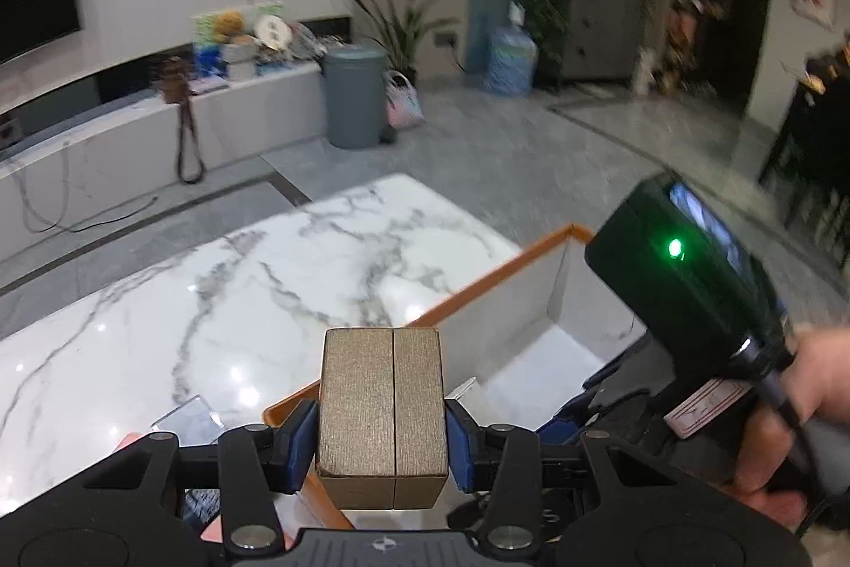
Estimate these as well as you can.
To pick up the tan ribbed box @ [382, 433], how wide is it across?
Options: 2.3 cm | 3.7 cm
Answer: 3.7 cm
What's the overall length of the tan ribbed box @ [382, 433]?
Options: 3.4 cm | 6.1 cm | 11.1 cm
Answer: 6.1 cm
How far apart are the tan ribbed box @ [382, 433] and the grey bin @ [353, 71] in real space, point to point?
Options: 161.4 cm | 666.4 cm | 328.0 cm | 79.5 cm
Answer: 161.4 cm
